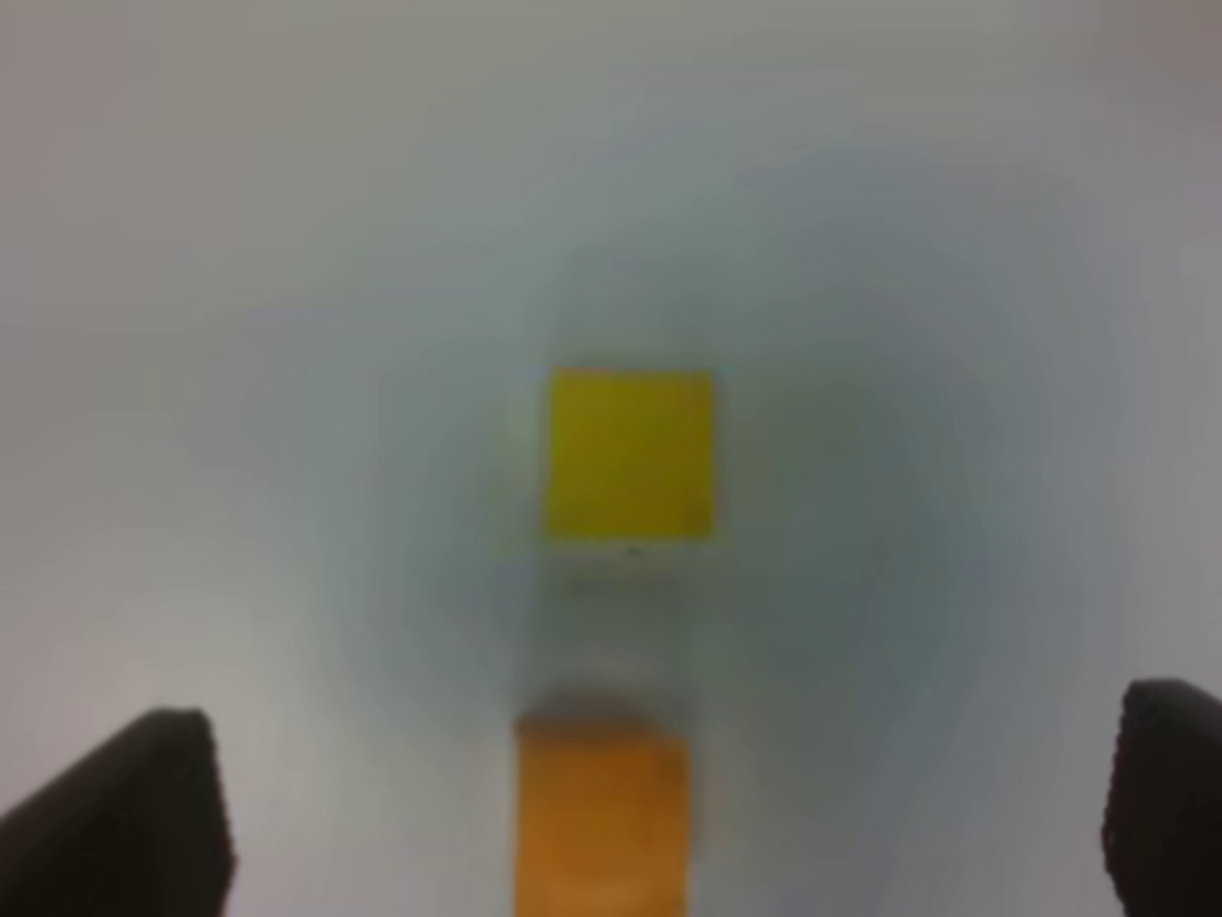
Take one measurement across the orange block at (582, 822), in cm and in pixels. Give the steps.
Physical size ≈ 3.9 cm
Opposite edges: (517, 821), (687, 825)
Apparent size = sqrt((687 - 517)^2 + (825 - 821)^2) = 170 px
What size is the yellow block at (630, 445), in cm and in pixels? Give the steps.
Physical size ≈ 4.0 cm
Opposite edges: (630, 371), (630, 539)
Apparent size = 539 - 371 = 168 px
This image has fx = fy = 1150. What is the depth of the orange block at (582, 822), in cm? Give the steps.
Distance from the camera = focal length * physical size / apparent size = 1150 * 3.9 / 170 = 26.4 cm
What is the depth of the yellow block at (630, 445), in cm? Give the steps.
Distance from the camera = focal length * physical size / apparent size = 1150 * 4.0 / 168 = 27.4 cm
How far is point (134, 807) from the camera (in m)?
0.100
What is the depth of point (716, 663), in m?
0.308
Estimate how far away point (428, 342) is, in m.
0.310
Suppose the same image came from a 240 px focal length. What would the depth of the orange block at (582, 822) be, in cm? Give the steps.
Distance from the camera = focal length * physical size / apparent size = 240 * 3.9 / 170 = 5.5 cm
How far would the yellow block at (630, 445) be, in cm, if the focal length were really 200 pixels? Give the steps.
Distance from the camera = focal length * physical size / apparent size = 200 * 4.0 / 168 = 4.8 cm
